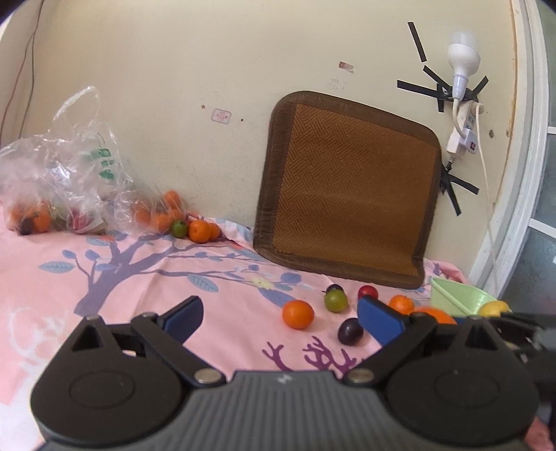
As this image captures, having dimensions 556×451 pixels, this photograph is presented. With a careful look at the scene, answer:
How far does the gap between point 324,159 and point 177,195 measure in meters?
0.274

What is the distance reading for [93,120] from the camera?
28.7cm

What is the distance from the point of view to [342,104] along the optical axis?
425 millimetres

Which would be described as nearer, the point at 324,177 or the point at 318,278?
the point at 318,278

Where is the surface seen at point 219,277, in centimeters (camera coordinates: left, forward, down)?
(7.9, 30.3, 4.6)

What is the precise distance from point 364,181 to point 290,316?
333mm

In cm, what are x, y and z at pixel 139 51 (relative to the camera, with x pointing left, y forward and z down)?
(28.1, 34.2, -36.3)

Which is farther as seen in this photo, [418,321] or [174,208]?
[174,208]

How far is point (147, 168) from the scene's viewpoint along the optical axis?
426 mm

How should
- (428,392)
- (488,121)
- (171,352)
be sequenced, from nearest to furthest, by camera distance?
(428,392) < (171,352) < (488,121)

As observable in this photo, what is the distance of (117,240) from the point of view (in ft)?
0.993

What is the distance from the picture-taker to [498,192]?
0.546 m

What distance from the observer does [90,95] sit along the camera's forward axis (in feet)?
0.835

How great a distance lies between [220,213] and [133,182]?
190 millimetres

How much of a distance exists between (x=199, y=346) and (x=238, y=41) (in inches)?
19.13

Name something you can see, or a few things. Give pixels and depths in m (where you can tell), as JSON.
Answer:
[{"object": "red fruit", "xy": [367, 292]}, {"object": "power strip", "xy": [464, 134], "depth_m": 0.408}, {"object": "green fruit", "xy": [178, 228], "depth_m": 0.384}, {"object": "dark plum", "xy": [350, 331], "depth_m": 0.234}, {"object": "brown woven cushion", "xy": [348, 194], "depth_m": 0.478}, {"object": "clear plastic bag", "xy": [63, 180]}]

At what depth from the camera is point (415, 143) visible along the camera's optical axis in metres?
0.457

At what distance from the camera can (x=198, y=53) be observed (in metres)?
0.367
